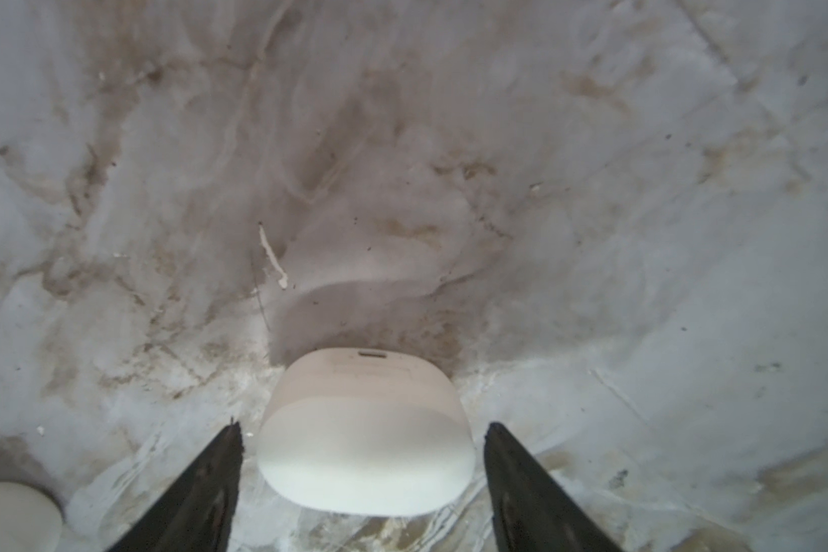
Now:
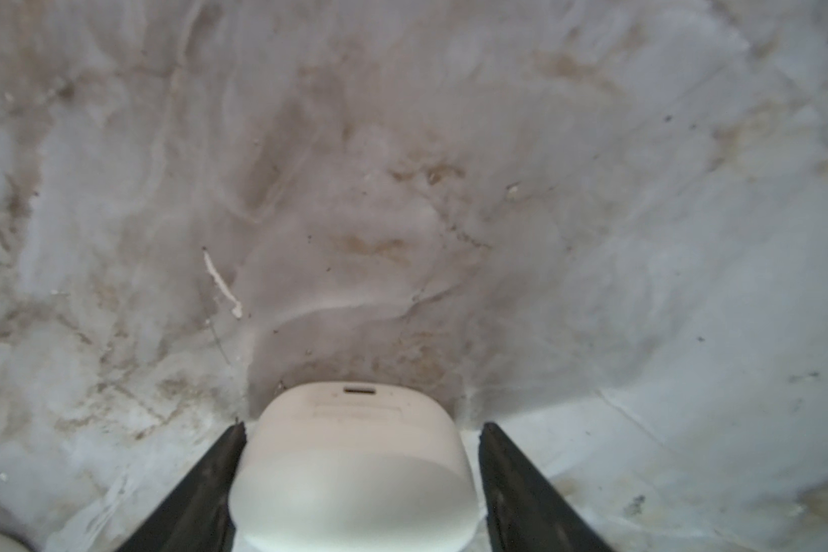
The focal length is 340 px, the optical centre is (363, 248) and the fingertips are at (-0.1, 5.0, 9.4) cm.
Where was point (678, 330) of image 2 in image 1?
[665, 320]
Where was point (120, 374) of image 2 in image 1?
[167, 335]
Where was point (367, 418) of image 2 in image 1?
[380, 375]
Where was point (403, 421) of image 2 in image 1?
[411, 379]
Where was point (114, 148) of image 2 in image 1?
[191, 128]
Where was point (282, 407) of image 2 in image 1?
[305, 365]
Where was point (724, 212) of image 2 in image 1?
[709, 219]
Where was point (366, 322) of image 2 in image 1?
[398, 299]
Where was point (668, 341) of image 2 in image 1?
[656, 329]
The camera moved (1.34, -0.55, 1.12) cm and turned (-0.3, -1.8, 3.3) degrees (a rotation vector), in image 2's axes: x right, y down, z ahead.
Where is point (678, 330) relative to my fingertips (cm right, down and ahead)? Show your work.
Same point in image 1: (665, 320)
Lens distortion: small
Corrected for the turn = (665, 320) rotated by (0.3, 1.8, -3.3) degrees = (688, 302)
Parallax in y = 302 - 330 = -28 px
Pixels from centre = 302 - 248 = 54 px
Depth = (focal length * move down - pixels from centre * move ahead) / parallax = (340 * (-0.55) - 54 * 1.12) / (-28) = (-187 - 60.48) / (-28) = -247.48 / (-28) = 8.8 cm
Right of the camera ~ 8.2 cm
Down from the camera ~ 2.0 cm
From the fingertips = (right, down, depth) - fingertips = (8.2, 2.0, 8.8) - (-0.1, 5.0, 9.4) = (8.3, -3.0, -0.6) cm
Between the fingers? no
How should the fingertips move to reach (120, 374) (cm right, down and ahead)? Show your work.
Same point in image 1: (167, 335)
Lens distortion: small
Corrected for the turn = (167, 335) rotated by (0.3, 1.8, -3.3) degrees = (186, 342)
Parallax in x = 186 - 120 = 66 px
Pixels from centre = 186 - 363 = -177 px
Depth = (focal length * move right - pixels from centre * move ahead) / parallax = (340 * 1.34 - (-177) * 1.12) / 66 = (455.6 - (-198.24)) / 66 = 653.84 / 66 = 9.9 cm
Right of the camera ~ -7.1 cm
Down from the camera ~ 3.4 cm
From the fingertips = (right, down, depth) - fingertips = (-7.1, 3.4, 9.9) - (-0.1, 5.0, 9.4) = (-7.0, -1.6, 0.5) cm
Between the fingers? no
